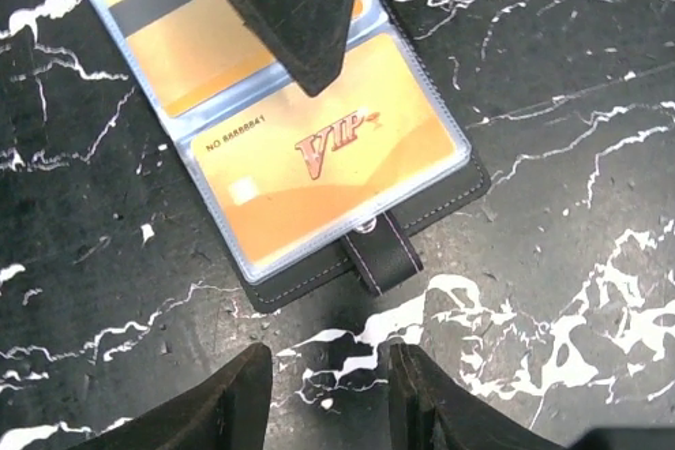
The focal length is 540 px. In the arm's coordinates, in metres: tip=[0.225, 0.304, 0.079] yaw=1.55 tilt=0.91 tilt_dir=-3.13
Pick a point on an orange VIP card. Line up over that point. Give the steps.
Orange VIP card: at (300, 162)
Where the gripper would land: (340, 338)
Offset right in the picture ~ -0.014 m
Offset up in the picture ~ 0.066 m
Picture right, in the arm's axes = (cos(yaw), sin(yaw)) = (cos(1.55), sin(1.55)) = (0.021, 1.000)
Picture up, in the arm's axes = (-sin(yaw), cos(yaw)) = (-1.000, 0.021)
Move = offset right * picture right + offset up * picture up = -0.014 * (0.021, 1.000) + 0.066 * (-1.000, 0.021) = (-0.066, -0.013) m
New position = tip + move = (0.225, 0.304) + (-0.066, -0.013) = (0.159, 0.291) m
Distance to move = sqrt((-0.066)**2 + (-0.013)**2) = 0.067 m
Lined up before the move (within 0.02 m)? 0.067 >= 0.02, so no
